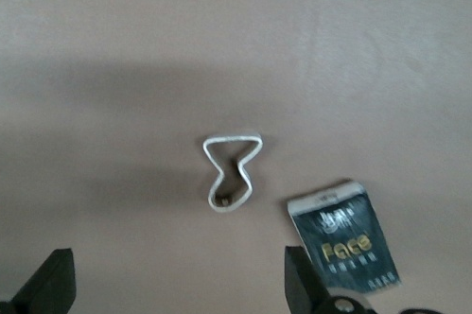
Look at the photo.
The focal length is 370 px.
To bring the tool in line with the black printed packet at (335, 219), nudge it right.
The depth of the black printed packet at (335, 219) is 9.4 in.
